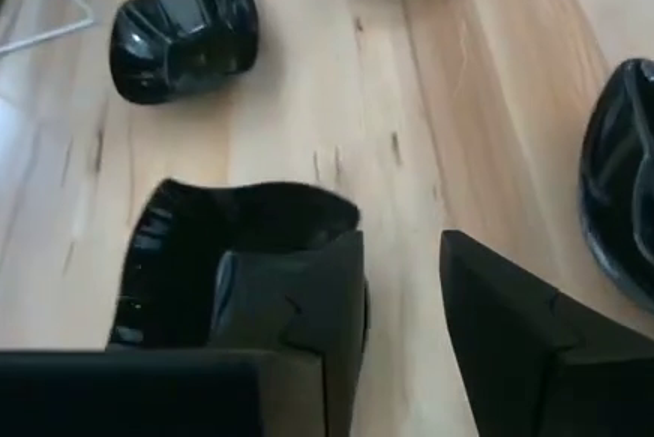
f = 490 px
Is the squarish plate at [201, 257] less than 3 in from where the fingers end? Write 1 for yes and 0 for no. 0
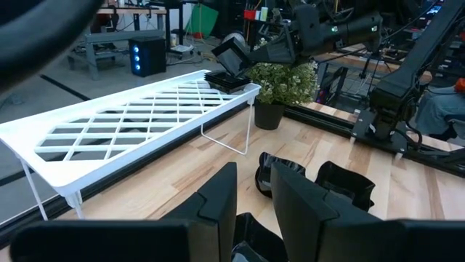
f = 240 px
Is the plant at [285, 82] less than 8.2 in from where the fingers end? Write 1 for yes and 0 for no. 0
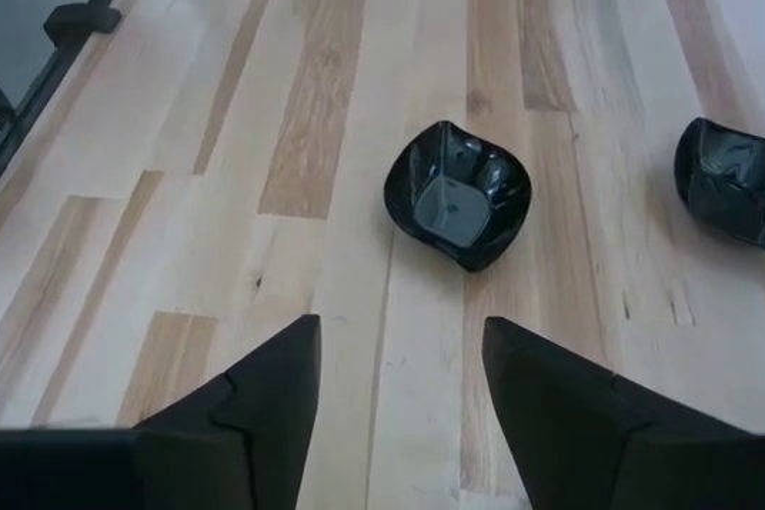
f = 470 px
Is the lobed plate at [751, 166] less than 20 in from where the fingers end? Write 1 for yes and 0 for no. 1
